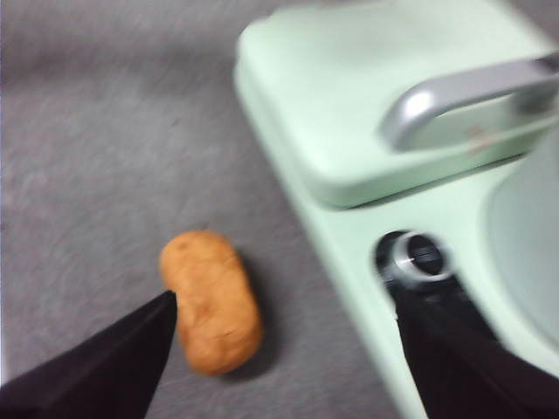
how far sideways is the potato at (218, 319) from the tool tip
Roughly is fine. Roughly 4 centimeters to the left.
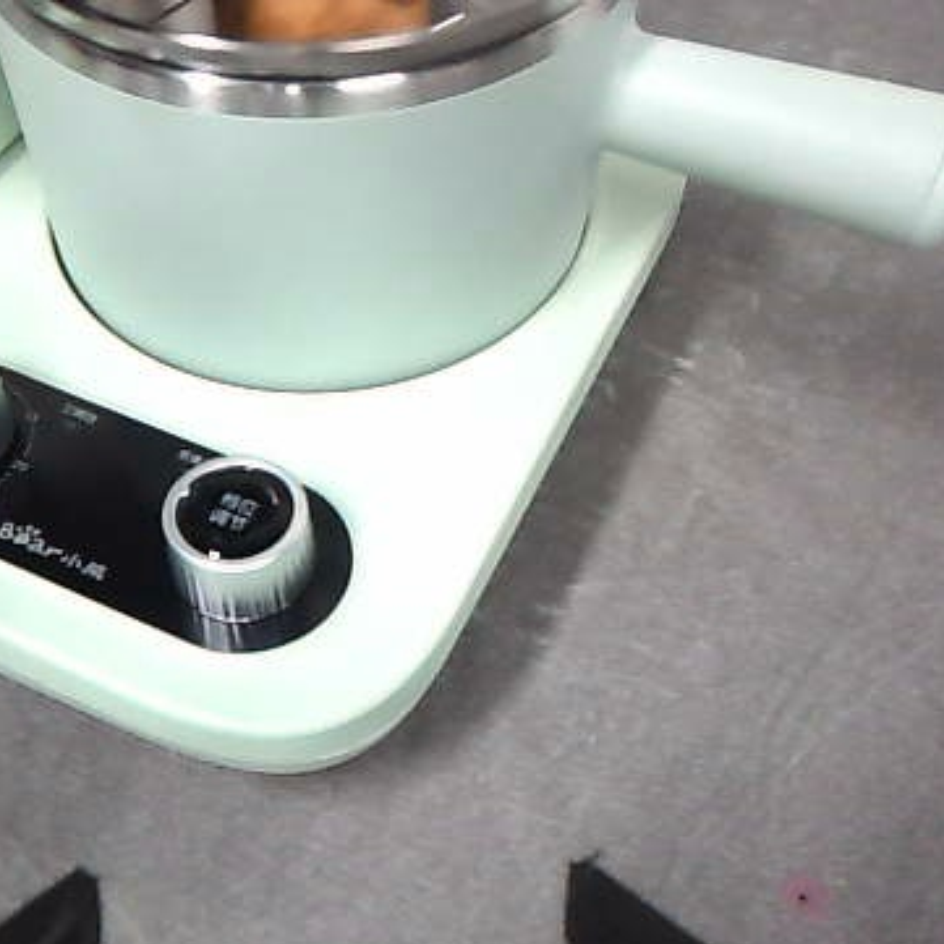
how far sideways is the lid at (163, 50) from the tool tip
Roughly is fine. Roughly 3 centimeters to the left.
